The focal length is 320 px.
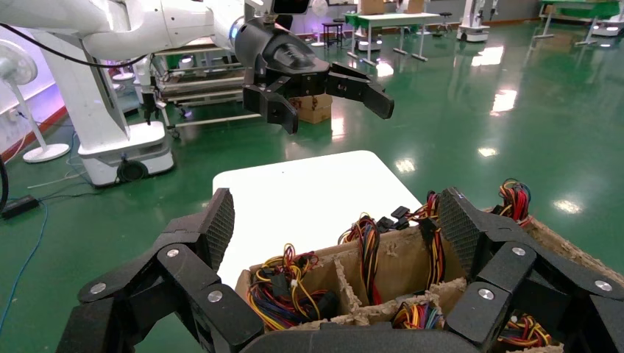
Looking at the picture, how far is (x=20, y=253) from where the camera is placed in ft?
5.51

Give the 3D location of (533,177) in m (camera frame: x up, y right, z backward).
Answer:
(0.017, 1.518, -2.205)

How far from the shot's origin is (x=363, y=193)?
3.123 feet

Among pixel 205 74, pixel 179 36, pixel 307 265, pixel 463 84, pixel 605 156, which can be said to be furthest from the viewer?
pixel 463 84

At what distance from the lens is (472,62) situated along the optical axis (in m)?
4.71

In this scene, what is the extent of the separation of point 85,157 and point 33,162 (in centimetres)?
91.3

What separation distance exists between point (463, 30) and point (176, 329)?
274.34 inches

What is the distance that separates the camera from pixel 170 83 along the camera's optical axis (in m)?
2.75

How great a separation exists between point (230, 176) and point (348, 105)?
250.3 cm

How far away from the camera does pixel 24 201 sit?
77.72 inches

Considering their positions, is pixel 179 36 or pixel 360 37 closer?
pixel 179 36

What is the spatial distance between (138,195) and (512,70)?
4791 millimetres

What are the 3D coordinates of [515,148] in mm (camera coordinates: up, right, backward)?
(256, 1615, -2555)

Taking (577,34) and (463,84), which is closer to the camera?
(463,84)

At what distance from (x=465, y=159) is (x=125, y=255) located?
2329mm

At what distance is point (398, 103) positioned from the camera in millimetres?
3414

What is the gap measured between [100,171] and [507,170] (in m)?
2.77

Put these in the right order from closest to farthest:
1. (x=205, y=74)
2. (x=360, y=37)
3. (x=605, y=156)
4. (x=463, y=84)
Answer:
(x=605, y=156) → (x=205, y=74) → (x=463, y=84) → (x=360, y=37)

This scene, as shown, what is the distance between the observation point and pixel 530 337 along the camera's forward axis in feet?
1.17

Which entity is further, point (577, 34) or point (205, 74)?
point (577, 34)

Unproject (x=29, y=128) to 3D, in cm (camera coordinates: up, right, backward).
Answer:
(47.0, -258.7, -288.4)

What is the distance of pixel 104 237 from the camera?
1.77m

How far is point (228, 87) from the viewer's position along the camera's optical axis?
283.9 centimetres
